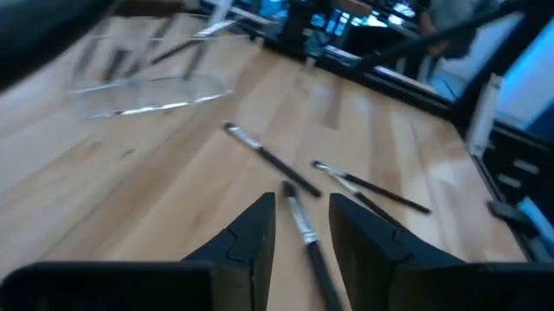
- the silver ferrule at column 306, row 229 vertical displacement from TCP boresight, wrist camera (inches; count down as positive): 3.4
- the silver ferrule at column 306, row 229 forward offset from the jaw tips along the approach axis (inches): 4.5
- wrist image vertical delta from the tool axis to the black-handled makeup brush at column 320, row 269 (inches; use signs: + is down): 3.9
- the black-handled makeup brush at column 320, row 269 horizontal side vs hand: right
- the silver ferrule at column 306, row 229 left or right of hand: right
- jaw tips to the black-handled makeup brush at column 320, row 269 forward along the gripper's axis (inches): 3.1
